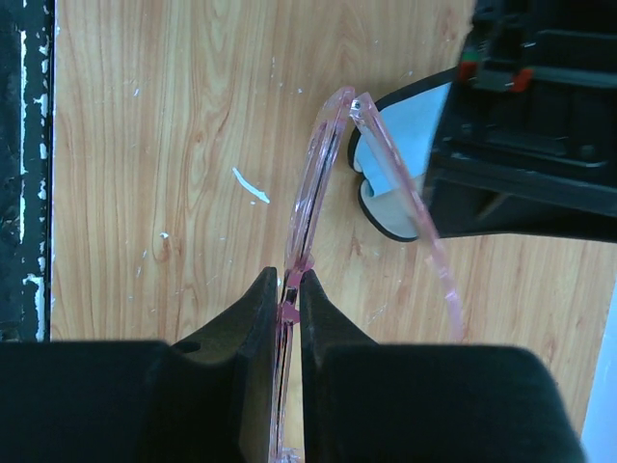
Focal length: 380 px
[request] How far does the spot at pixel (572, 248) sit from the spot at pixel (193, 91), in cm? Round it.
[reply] around 49 centimetres
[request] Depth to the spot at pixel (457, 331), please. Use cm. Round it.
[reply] around 39 centimetres
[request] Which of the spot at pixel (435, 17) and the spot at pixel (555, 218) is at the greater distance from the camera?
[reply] the spot at pixel (435, 17)
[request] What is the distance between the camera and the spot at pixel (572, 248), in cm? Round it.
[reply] around 48 centimetres
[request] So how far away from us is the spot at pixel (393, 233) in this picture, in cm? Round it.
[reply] around 26 centimetres
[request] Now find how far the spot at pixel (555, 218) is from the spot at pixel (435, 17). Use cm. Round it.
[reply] around 24 centimetres
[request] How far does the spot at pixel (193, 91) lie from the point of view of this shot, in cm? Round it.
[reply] around 22 centimetres
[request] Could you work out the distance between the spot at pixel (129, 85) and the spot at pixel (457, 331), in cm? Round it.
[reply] around 36 centimetres
